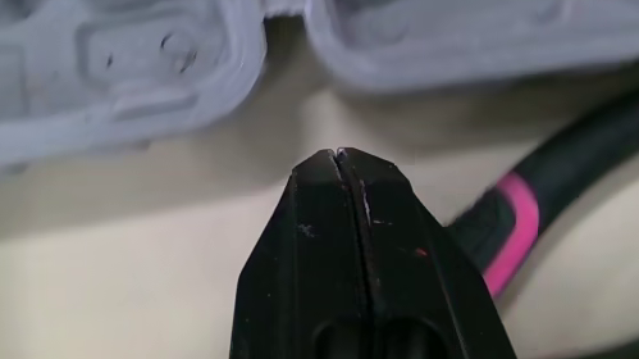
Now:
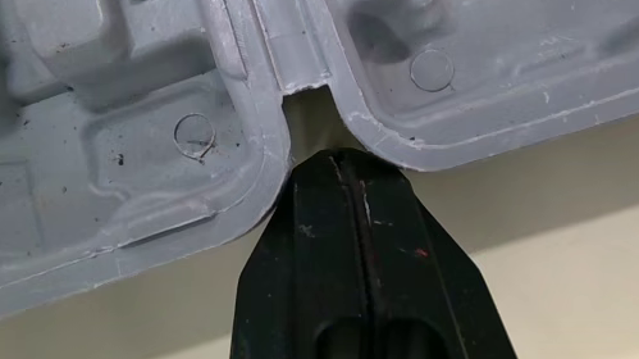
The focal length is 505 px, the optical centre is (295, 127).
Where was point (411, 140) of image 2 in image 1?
moved
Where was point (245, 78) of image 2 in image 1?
moved
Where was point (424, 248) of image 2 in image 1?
on the gripper
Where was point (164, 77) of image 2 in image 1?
moved
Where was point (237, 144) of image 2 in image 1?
moved
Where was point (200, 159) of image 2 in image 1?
moved
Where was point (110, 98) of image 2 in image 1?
moved
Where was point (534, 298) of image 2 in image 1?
[24, 306]
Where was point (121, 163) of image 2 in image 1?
moved
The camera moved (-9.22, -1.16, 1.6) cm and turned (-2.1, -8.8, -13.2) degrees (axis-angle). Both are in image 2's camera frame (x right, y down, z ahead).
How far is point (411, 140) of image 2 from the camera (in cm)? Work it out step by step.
Same point in image 1: it moved, so can't triangulate
Depth by eye ≈ 7.9 cm
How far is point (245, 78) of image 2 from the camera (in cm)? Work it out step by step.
Same point in image 1: it moved, so can't triangulate
Depth by eye ≈ 8.3 cm
